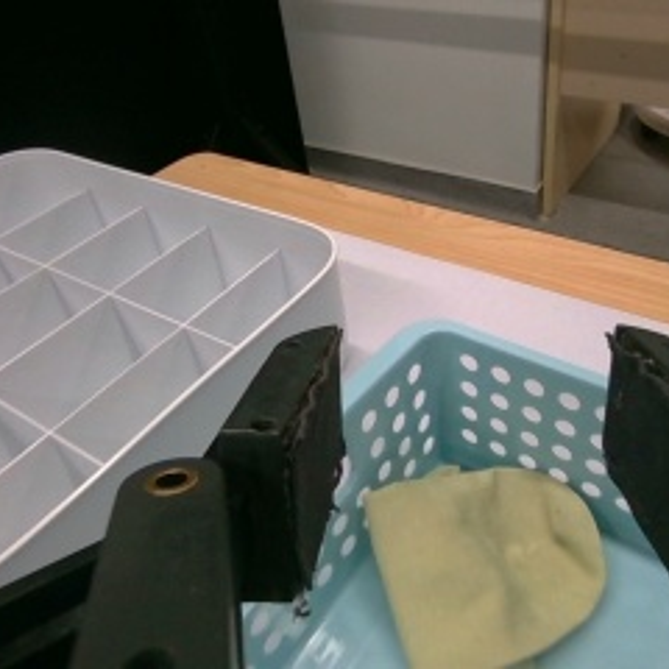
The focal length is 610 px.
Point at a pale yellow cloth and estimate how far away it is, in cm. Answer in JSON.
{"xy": [486, 536], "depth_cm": 24.5}
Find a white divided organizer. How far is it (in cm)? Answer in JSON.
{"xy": [98, 291], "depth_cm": 34.0}
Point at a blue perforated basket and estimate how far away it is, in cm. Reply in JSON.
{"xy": [461, 400], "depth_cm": 27.1}
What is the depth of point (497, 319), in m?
0.382
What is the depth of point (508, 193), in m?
1.596
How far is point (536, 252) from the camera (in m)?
0.465
